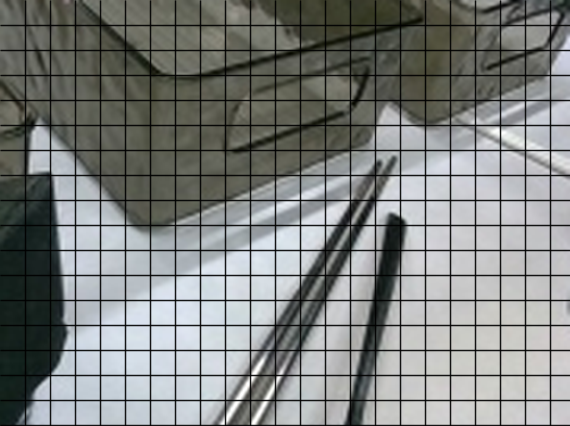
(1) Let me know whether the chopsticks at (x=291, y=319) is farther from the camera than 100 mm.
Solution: Yes
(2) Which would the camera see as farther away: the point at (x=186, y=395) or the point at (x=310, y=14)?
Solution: The point at (x=310, y=14)
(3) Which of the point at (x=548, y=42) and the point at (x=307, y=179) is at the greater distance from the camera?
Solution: The point at (x=548, y=42)
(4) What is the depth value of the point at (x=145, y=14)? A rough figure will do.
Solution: 418 mm
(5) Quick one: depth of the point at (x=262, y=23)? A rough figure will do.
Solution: 410 mm
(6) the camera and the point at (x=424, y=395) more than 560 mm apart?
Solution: No
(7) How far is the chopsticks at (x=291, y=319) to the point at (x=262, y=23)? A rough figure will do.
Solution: 209 mm
